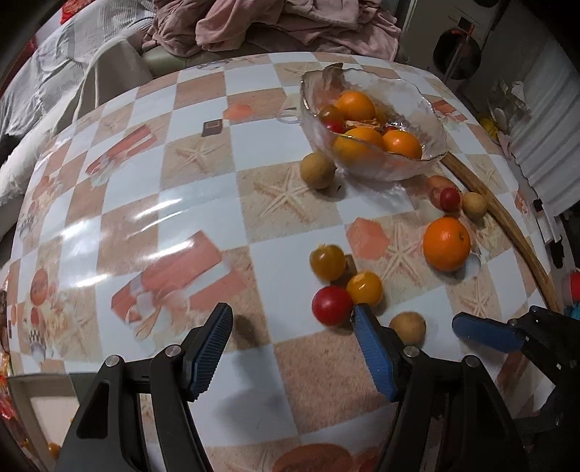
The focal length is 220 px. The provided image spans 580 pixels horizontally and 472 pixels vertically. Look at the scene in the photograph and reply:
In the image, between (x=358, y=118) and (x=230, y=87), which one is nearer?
(x=358, y=118)

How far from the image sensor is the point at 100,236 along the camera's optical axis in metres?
0.137

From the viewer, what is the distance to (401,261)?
143mm

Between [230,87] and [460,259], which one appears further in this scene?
[230,87]

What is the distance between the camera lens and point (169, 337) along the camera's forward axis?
4.63 inches

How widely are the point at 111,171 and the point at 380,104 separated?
282 millimetres

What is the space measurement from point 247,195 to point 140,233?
0.088 m

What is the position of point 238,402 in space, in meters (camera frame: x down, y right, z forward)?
(0.091, -0.032, 0.107)

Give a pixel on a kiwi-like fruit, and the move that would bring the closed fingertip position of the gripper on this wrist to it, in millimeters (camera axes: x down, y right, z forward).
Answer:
(317, 171), offset (-86, 17, 11)

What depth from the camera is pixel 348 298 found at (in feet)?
0.386

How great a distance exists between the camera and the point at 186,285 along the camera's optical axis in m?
0.130

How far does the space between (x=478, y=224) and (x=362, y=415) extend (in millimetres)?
195

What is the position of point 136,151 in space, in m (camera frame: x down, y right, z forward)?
(-0.098, -0.158, 0.171)

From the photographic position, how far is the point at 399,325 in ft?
0.366

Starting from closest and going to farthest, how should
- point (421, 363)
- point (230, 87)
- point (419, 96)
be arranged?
point (421, 363), point (419, 96), point (230, 87)

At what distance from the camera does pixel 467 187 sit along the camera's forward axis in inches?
6.76

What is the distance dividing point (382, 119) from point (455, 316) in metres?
0.180

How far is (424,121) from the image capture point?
155 mm

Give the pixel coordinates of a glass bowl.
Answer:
(431, 120)

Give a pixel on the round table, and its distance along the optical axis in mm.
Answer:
[203, 203], 151 mm
